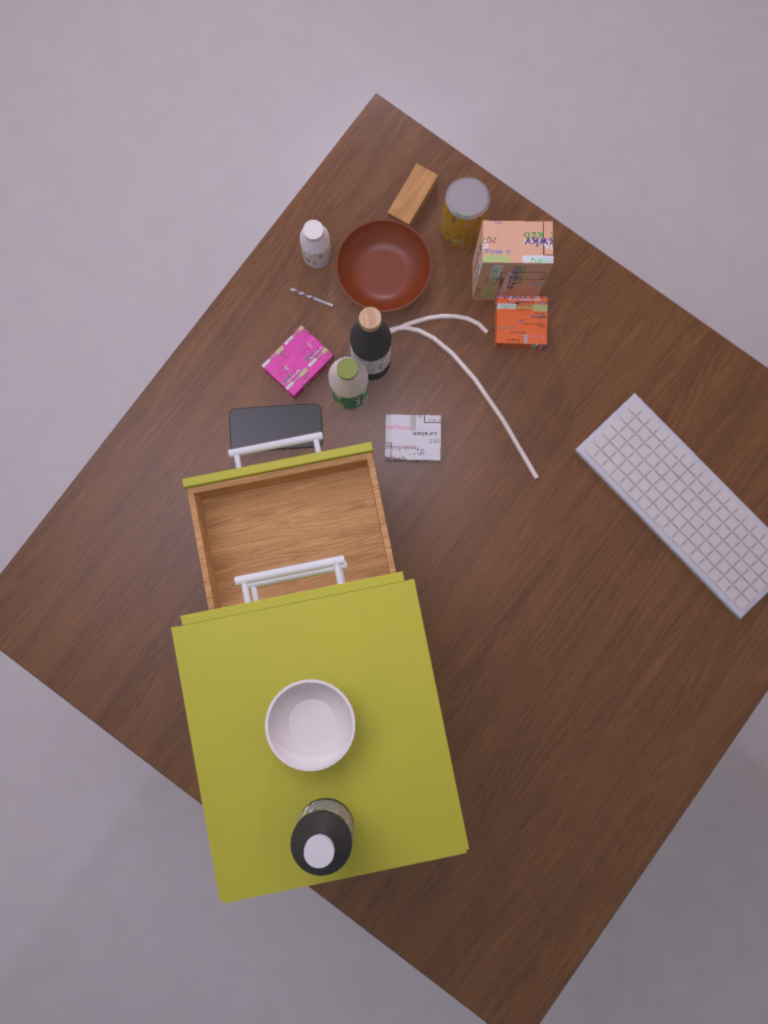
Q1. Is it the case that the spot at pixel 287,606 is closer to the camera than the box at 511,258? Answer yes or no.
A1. yes

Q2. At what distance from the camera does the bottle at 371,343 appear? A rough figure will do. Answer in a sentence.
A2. The camera is separated from the bottle at 371,343 by 1.5 meters.

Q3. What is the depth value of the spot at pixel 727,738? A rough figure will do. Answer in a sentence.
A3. The spot at pixel 727,738 has a depth from the camera of 1.6 meters.

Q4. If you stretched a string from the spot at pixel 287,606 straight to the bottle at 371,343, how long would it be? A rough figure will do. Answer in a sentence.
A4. The actual distance between the spot at pixel 287,606 and the bottle at 371,343 is close to 0.4 meters.

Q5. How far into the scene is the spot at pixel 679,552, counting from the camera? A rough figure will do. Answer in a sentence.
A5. The estimated depth of the spot at pixel 679,552 from the camera is 1.6 meters.

